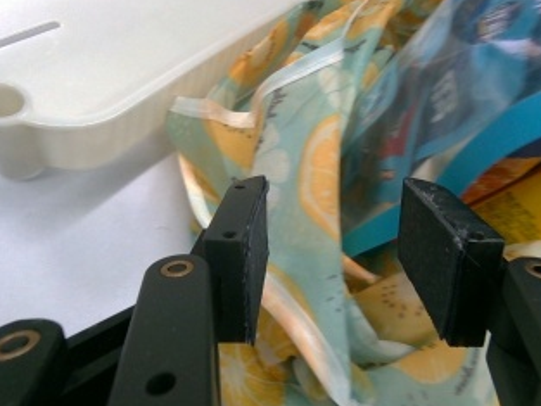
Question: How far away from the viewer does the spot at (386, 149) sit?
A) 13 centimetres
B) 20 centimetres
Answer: A)

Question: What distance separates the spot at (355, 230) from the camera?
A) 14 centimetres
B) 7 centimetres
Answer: A)

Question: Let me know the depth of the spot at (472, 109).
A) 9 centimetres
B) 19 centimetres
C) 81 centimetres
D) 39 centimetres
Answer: A)

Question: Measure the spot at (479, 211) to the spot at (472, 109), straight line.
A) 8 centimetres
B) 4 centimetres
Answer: A)

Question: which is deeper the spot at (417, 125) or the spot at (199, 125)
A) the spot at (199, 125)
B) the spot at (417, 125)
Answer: A)

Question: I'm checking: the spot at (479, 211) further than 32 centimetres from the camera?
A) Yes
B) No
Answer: B)

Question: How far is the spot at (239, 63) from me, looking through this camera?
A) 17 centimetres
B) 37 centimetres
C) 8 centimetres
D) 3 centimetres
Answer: A)

